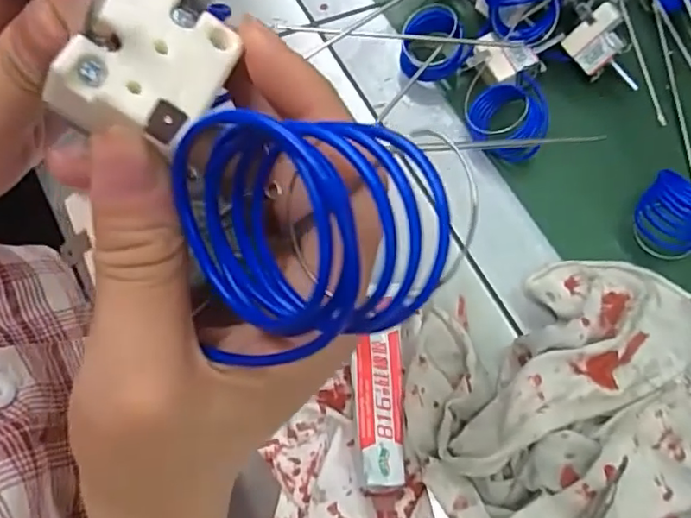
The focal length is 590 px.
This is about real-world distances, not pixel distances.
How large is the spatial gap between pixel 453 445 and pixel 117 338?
22.5 centimetres

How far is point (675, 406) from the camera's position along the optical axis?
0.952 ft

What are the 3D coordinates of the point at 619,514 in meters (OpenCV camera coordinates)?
(0.134, 0.125, 0.282)

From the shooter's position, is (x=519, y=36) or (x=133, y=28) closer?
(x=133, y=28)

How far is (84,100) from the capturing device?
0.116 meters

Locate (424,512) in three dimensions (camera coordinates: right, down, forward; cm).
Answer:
(4.2, 13.5, 31.1)

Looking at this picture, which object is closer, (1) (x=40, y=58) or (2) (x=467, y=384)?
(1) (x=40, y=58)

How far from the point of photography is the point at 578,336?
0.305 metres

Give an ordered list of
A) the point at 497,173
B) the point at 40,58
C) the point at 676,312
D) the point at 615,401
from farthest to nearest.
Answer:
the point at 497,173 → the point at 676,312 → the point at 615,401 → the point at 40,58

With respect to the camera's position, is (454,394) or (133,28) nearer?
(133,28)

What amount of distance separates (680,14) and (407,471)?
353 millimetres

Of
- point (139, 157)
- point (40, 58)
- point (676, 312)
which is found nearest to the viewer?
point (139, 157)

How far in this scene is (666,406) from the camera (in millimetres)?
290

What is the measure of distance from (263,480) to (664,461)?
0.214m

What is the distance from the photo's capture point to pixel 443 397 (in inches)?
12.66

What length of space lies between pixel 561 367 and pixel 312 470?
5.76 inches

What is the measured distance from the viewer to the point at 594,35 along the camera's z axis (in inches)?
14.88

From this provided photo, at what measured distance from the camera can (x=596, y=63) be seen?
0.384 m

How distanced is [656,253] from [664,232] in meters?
0.014

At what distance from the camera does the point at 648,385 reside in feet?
1.012

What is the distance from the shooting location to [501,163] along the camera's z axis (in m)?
0.388

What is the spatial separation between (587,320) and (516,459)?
0.270 ft

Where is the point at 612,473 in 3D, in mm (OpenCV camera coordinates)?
(131, 105, 283)
